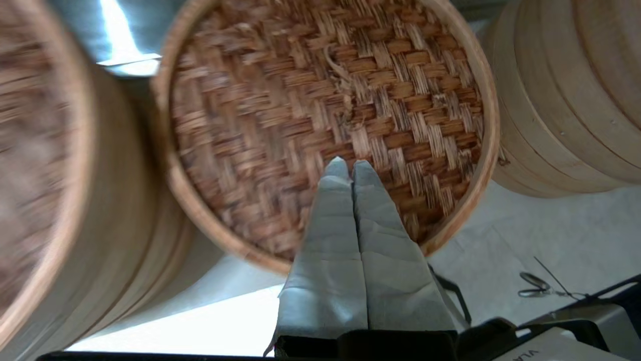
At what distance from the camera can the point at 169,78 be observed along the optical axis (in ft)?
0.786

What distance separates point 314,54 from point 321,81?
2.3 cm

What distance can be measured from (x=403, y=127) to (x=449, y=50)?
3.19 inches

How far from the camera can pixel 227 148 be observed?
242 mm

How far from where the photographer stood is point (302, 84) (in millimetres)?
251

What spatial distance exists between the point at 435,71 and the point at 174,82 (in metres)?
0.205

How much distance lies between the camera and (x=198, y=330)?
38.0 centimetres

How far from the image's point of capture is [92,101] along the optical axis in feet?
0.547

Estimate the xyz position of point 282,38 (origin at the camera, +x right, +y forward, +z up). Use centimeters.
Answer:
(-3.0, 25.4, 11.4)

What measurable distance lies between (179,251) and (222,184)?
0.379 ft

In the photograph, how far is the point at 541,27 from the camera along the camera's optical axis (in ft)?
0.916

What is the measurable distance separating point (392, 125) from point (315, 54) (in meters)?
0.081

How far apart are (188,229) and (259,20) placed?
20.6cm

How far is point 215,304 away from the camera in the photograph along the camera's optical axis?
385 millimetres

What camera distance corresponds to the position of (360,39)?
260 millimetres

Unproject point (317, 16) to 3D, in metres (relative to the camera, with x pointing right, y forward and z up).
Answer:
(-0.003, 0.259, 0.134)

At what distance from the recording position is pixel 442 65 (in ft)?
0.878

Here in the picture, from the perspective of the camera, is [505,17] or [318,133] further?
[505,17]

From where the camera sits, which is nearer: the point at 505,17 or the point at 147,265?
the point at 147,265

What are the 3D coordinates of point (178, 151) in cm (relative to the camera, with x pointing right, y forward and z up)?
(-10.4, 23.6, 2.5)

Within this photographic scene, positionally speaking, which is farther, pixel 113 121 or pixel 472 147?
pixel 472 147
